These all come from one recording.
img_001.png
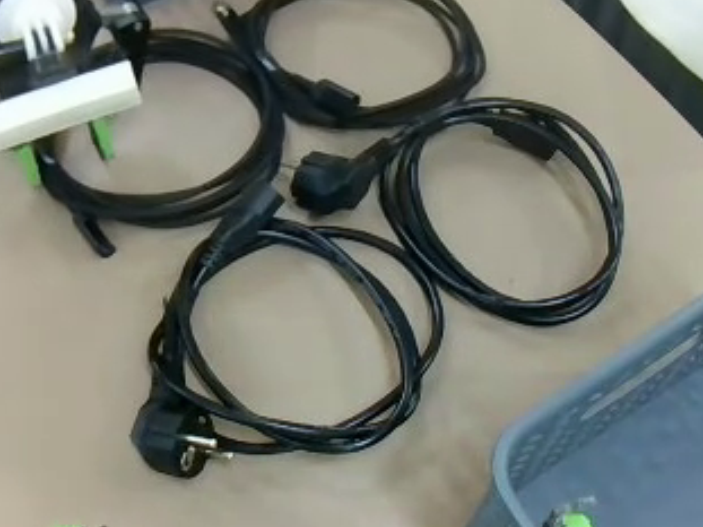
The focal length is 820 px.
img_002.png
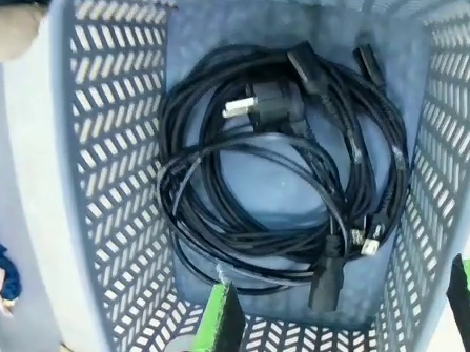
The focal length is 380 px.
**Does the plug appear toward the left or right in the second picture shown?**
right

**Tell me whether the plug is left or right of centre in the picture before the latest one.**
left

